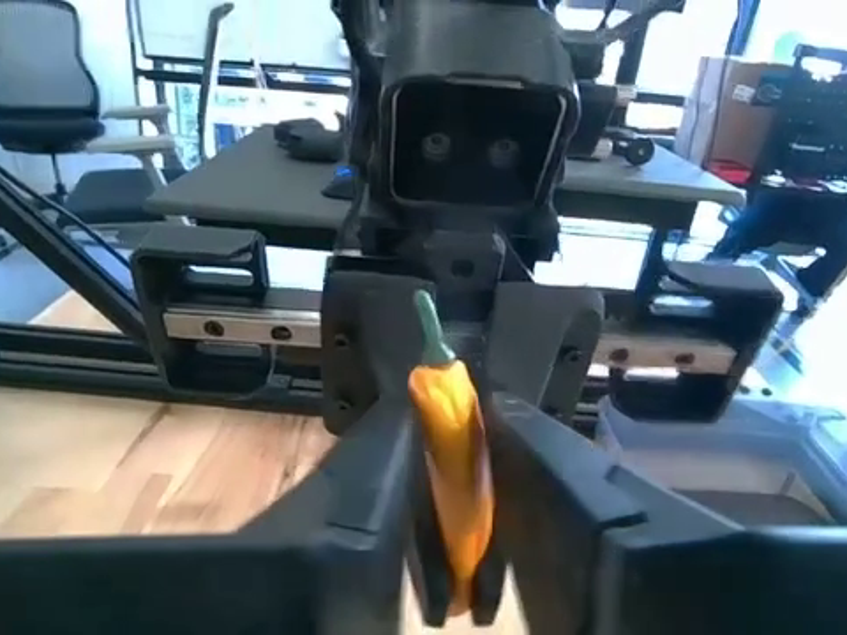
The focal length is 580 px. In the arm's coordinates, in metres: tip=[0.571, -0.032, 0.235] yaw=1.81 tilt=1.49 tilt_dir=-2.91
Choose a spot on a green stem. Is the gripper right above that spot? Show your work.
Green stem: at (438, 355)
Where the gripper would land: (458, 417)
Error right in the image ~ -0.006 m
Error up in the image ~ 0.002 m
Image right, in the arm's axes = (cos(yaw), sin(yaw)) = (cos(1.81), sin(1.81)) = (-0.237, 0.972)
Image up, in the arm's axes = (-sin(yaw), cos(yaw)) = (-0.972, -0.237)
Move = error right * image right + error up * image up = -0.006 * (-0.237, 0.972) + 0.002 * (-0.972, -0.237) = (-0.001, -0.006) m
Goal = tip + move = (0.571, -0.032) + (-0.001, -0.006) = (0.570, -0.038) m
Distance to move = sqrt((-0.001)**2 + (-0.006)**2) = 0.006 m
Lined up (within 0.02 m)? 0.006 < 0.02, so yes
